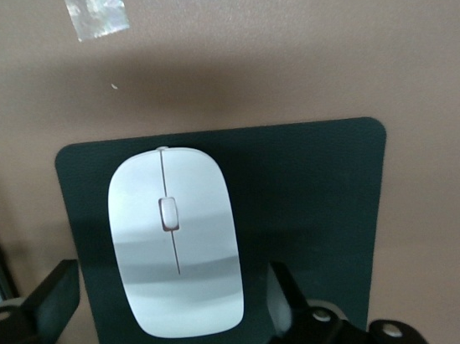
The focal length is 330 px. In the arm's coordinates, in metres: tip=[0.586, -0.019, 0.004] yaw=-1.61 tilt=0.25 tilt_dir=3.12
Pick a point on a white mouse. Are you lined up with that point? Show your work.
White mouse: pixel (175, 240)
Going straight down, the gripper lands at: (174, 269)
Offset right in the picture: about 0.001 m
Offset up in the picture: about 0.020 m
Picture right, in the arm's axes = (cos(yaw), sin(yaw)) = (cos(-1.61), sin(-1.61)) = (-0.039, -0.999)
Picture up, in the arm's axes = (-sin(yaw), cos(yaw)) = (0.999, -0.039)
Move = offset right * picture right + offset up * picture up = 0.001 * (-0.039, -0.999) + 0.020 * (0.999, -0.039) = (0.020, -0.002) m
New position = tip + move = (0.586, -0.019) + (0.020, -0.002) = (0.606, -0.021) m
Length of the move = sqrt(0.020^2 + (-0.002)^2) = 0.02010 m
Lined up (within 0.02 m)? 0.02010 >= 0.02, so no
